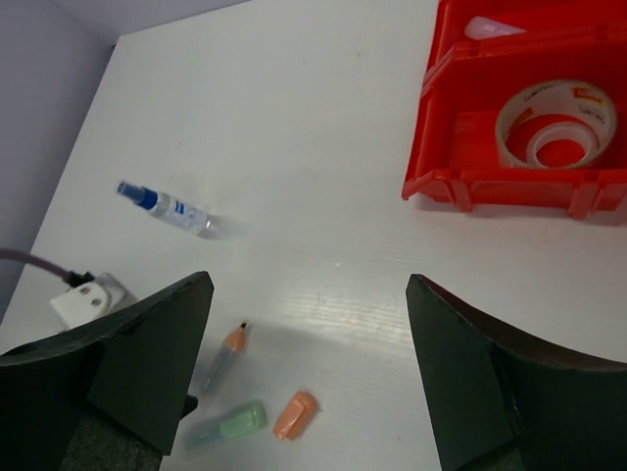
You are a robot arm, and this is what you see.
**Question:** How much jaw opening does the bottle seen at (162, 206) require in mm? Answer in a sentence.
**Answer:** It's about 29 mm across.

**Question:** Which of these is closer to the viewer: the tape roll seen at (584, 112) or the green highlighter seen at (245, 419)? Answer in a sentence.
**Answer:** That's the tape roll.

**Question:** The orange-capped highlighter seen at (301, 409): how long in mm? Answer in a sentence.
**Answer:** I make the orange-capped highlighter seen at (301, 409) about 47 mm.

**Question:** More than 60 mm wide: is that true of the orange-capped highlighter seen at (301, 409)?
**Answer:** nope

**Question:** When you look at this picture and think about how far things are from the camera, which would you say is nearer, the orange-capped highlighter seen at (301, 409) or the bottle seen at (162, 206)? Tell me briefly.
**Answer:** Going with the orange-capped highlighter.

